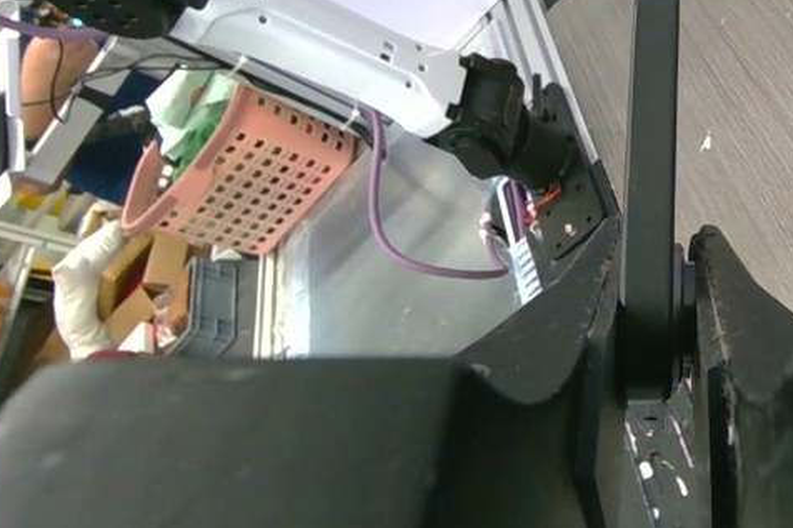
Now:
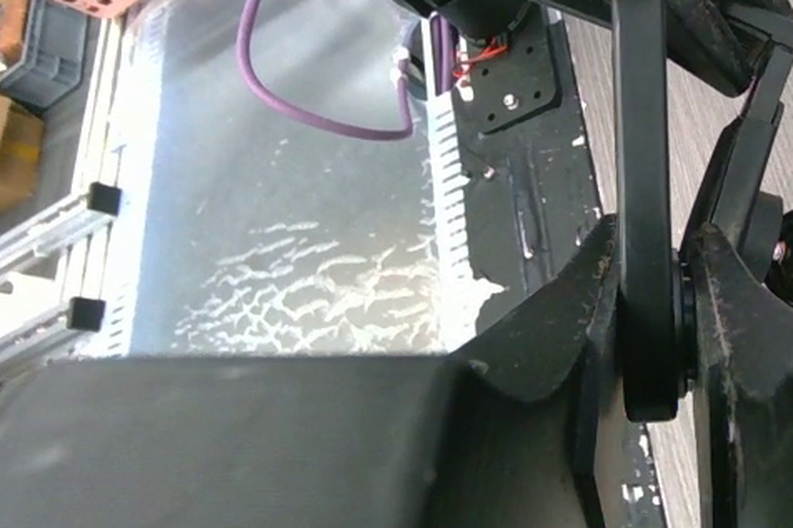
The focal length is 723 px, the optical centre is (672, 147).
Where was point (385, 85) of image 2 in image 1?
[477, 243]
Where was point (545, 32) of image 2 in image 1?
[587, 170]
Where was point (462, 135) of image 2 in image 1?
[539, 266]
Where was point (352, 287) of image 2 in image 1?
hidden
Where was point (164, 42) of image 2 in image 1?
[307, 260]
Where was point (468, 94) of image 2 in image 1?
[539, 233]
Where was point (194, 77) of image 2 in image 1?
[333, 280]
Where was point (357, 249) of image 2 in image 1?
hidden
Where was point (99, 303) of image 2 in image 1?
hidden
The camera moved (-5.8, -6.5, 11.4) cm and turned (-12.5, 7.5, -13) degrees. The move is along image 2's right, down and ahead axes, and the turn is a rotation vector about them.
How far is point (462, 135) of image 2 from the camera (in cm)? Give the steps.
In image 1: (539, 266)
Lens distortion: small
With the camera's turn undone = (539, 266) rotated by (12.5, -7.5, 13) degrees = (434, 65)
Disparity in y = 65 - 135 = -70 px
Pixels from centre = 65 - 147 = -82 px
Depth = (focal length * move down - pixels from centre * move ahead) / disparity = (723 * (-6.5) - (-82) * 11.4) / (-70) = (-4699.5 - (-934.8)) / (-70) = -3764.7 / (-70) = 53.8 cm
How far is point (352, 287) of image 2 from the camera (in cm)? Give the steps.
In image 1: hidden, so can't triangulate
Depth ~ 52.9 cm
